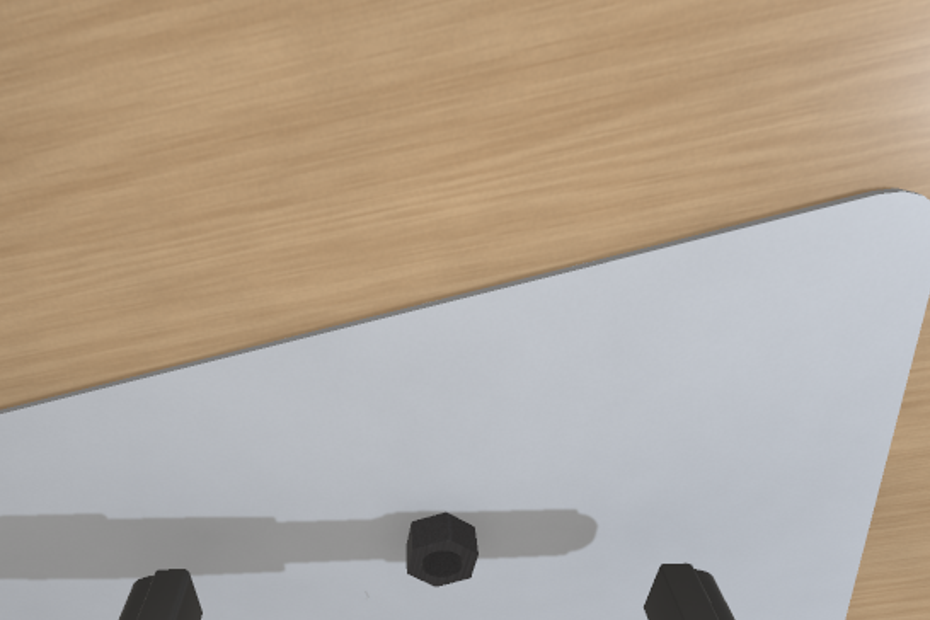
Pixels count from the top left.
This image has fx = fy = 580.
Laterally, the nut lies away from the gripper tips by 4 millimetres right.
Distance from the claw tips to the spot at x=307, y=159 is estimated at 96 millimetres.
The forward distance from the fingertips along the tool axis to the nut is 8 millimetres.
